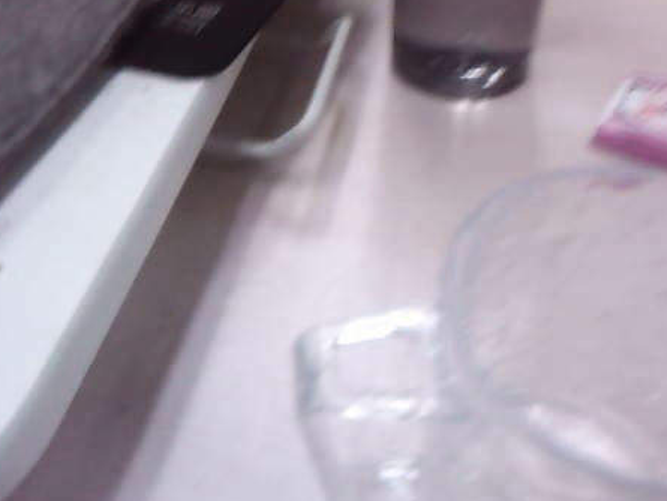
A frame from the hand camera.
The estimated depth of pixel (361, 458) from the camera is 20.1 cm.
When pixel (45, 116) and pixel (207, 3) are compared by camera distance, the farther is pixel (207, 3).
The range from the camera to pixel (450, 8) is 30.5 cm.
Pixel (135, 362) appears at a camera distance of 22.8 cm.
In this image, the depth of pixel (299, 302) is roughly 24.5 cm.
